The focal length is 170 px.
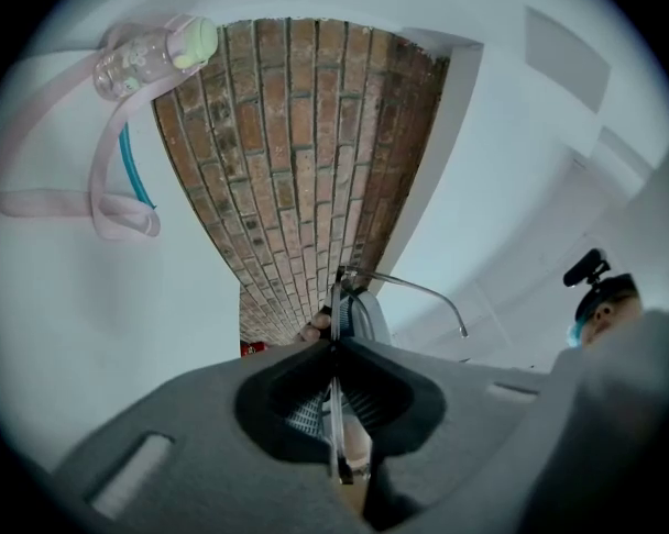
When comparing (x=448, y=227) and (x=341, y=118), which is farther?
(x=448, y=227)

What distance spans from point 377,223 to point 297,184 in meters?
0.38

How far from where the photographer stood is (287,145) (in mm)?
339

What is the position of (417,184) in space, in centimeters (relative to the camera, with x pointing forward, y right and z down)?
(46.1, 26.5, -26.4)

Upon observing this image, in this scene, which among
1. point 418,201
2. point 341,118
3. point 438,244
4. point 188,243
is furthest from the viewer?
point 438,244

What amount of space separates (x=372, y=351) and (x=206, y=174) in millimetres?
499

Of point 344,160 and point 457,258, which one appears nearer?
point 344,160

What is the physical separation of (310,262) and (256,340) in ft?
4.11

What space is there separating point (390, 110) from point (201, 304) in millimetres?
732

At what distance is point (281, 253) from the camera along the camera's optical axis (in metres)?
0.64

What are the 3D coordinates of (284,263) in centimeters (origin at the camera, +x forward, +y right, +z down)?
(69.9, -21.6, -1.6)

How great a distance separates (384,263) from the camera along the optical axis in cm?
80.2

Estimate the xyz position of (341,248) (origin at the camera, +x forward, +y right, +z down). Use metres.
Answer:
(0.742, 0.032, -0.082)

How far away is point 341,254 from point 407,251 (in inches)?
11.79

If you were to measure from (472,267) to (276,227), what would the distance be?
130.4 centimetres

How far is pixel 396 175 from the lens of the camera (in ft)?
1.63

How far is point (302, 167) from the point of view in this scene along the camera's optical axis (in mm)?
398

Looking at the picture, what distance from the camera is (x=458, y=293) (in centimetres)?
126.3

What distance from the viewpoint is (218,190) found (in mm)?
367

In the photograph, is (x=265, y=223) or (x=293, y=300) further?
(x=293, y=300)

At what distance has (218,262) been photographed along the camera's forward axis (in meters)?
0.52

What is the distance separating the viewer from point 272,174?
386mm

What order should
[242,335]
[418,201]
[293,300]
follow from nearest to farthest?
[418,201]
[293,300]
[242,335]
